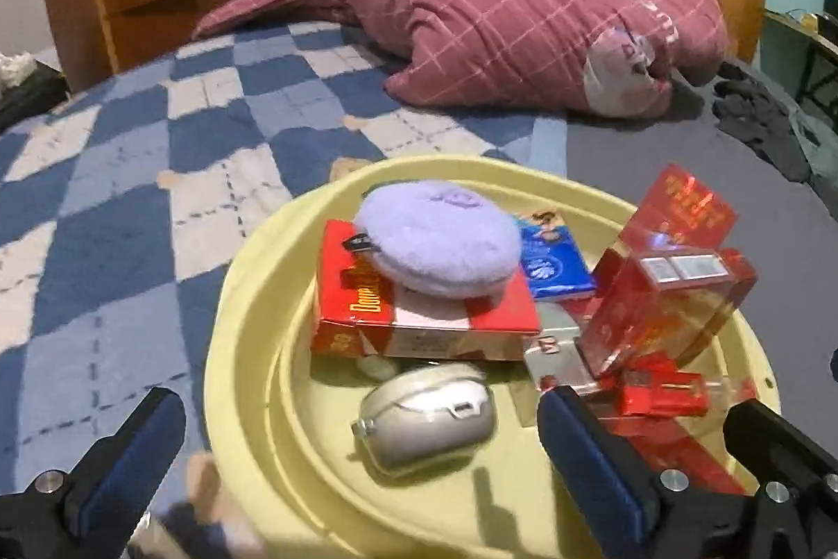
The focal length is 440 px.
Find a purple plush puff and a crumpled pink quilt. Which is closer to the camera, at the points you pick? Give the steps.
Purple plush puff: pixel (437, 237), depth ~ 19.6 cm
Crumpled pink quilt: pixel (524, 7), depth ~ 42.0 cm
Comparison: 19.6 < 42.0
Closer: purple plush puff
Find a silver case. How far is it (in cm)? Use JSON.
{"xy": [426, 421], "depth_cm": 16.9}
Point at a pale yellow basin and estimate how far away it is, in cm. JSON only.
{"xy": [246, 348], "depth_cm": 20.7}
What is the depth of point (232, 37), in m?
0.721
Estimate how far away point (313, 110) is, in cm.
48.2
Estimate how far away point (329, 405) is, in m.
0.225
